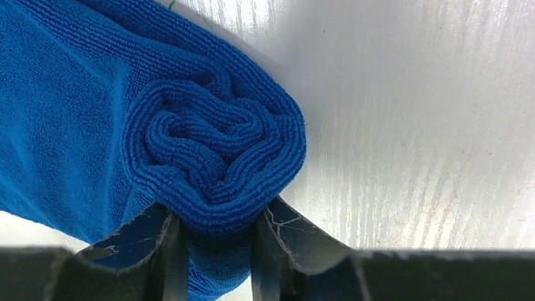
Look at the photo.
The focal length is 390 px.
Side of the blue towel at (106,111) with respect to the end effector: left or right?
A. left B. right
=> A
